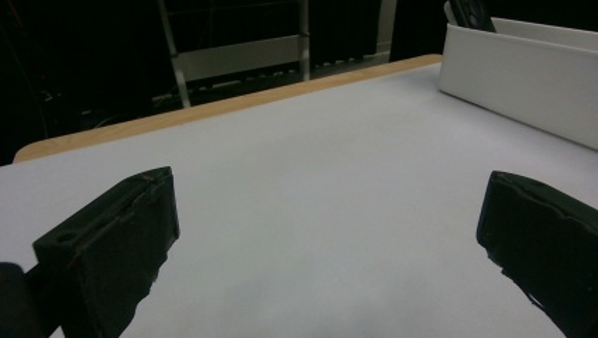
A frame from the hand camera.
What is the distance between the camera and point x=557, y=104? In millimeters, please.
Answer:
Roughly 336 mm.
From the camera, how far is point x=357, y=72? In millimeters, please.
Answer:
It's 608 mm away.
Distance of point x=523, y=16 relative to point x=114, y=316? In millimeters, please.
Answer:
I get 1331 mm.
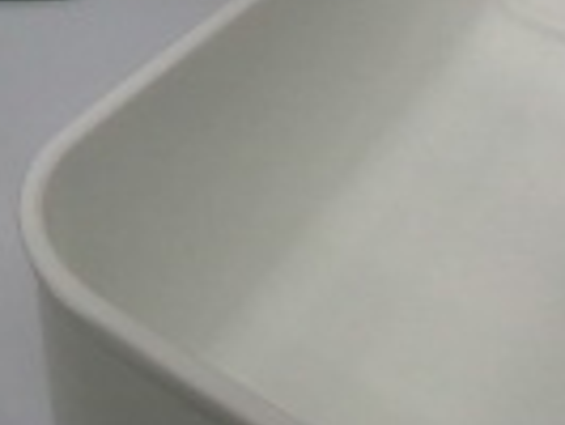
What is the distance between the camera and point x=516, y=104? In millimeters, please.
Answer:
Roughly 298 mm.
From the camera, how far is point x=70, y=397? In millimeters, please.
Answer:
It's 116 mm away.
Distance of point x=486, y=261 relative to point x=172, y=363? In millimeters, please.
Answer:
I get 166 mm.
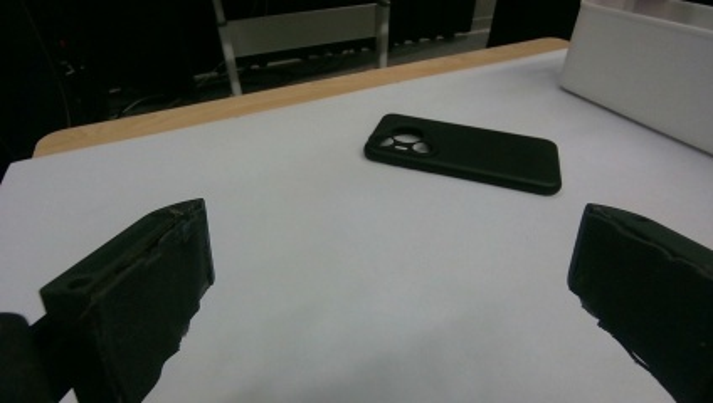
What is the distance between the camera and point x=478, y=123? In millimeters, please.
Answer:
Roughly 374 mm.
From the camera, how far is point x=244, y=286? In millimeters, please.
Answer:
It's 222 mm away.
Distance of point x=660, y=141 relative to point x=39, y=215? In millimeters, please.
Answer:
I get 537 mm.
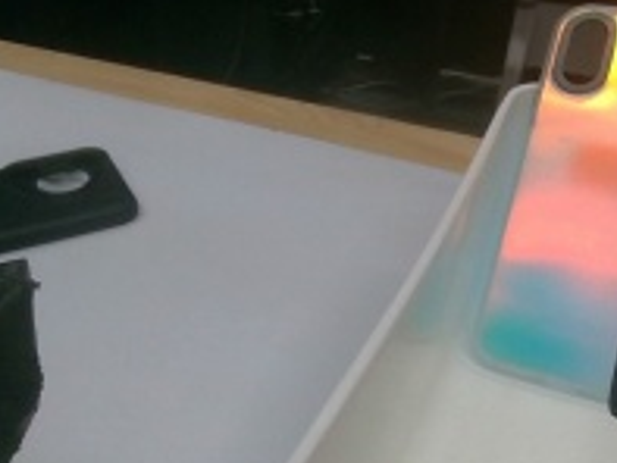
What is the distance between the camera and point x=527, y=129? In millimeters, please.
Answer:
Roughly 280 mm.
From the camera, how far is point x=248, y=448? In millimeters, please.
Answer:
It's 241 mm away.
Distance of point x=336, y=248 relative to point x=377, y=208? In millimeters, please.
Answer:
I get 47 mm.
